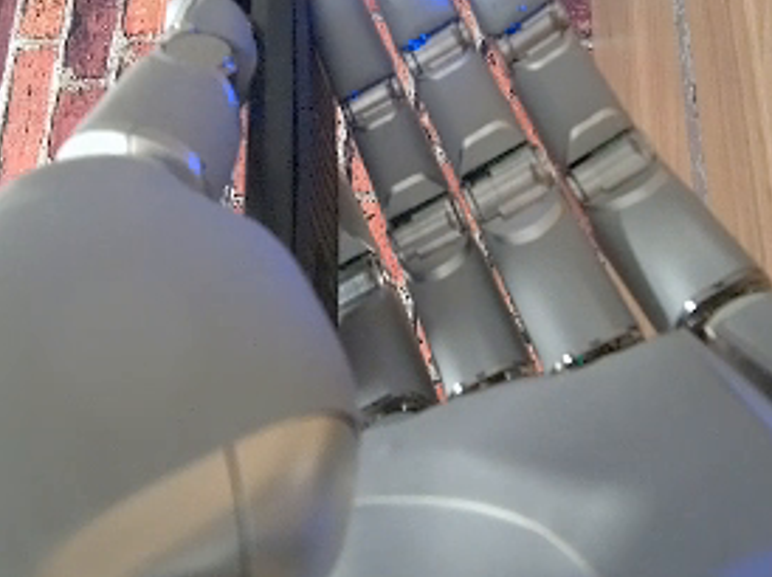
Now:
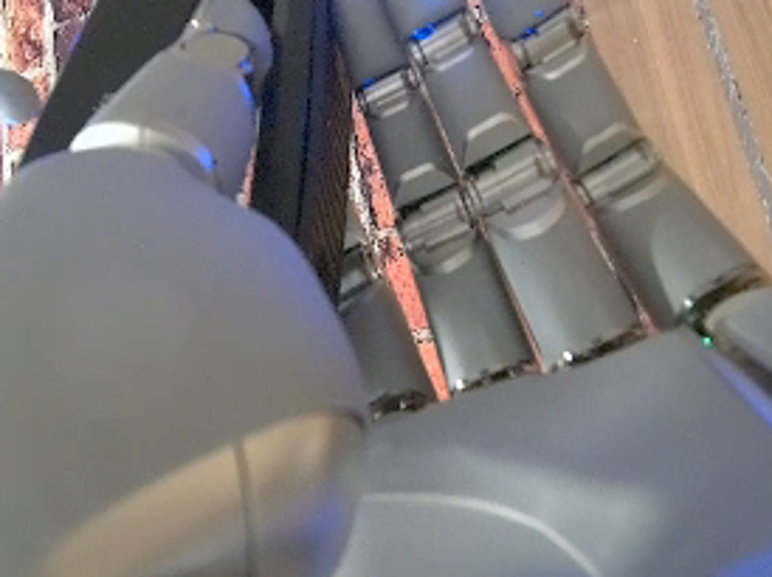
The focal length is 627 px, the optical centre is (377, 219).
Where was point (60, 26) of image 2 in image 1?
out of view
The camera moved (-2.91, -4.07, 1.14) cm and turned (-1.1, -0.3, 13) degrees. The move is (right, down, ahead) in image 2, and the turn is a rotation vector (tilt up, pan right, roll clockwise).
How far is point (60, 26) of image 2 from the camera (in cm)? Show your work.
Same point in image 1: out of view, so can't triangulate
Depth by eye ≈ 76.1 cm
